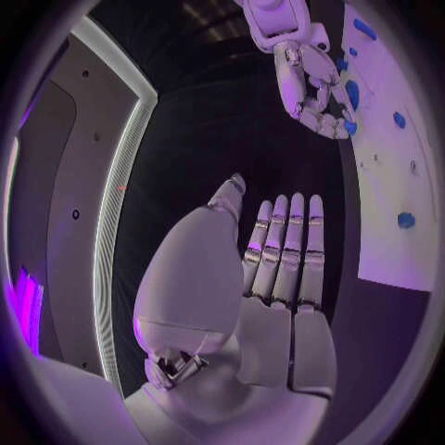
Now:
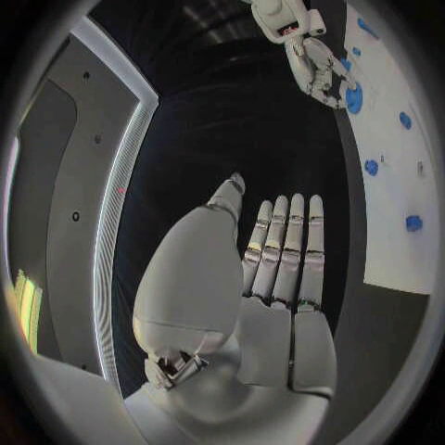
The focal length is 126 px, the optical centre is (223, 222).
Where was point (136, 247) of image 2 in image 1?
[136, 245]
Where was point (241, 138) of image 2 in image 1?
[240, 137]
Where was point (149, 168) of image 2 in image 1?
[149, 166]
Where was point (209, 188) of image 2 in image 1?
[209, 186]
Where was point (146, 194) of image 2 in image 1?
[146, 191]
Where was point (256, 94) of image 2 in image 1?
[255, 92]
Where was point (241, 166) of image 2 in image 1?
[241, 165]
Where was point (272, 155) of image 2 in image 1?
[270, 153]
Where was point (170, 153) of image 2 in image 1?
[169, 151]
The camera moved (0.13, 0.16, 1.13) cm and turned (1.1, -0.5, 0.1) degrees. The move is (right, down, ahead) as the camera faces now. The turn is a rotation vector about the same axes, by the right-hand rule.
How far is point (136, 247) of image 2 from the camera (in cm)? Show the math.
Match in image 1: (136, 245)
Lens distortion: too large to triangulate
Depth by eye ≈ 77.8 cm
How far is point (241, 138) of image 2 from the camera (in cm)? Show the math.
Match in image 1: (240, 137)
Lens distortion: too large to triangulate
Depth by eye ≈ 70.5 cm
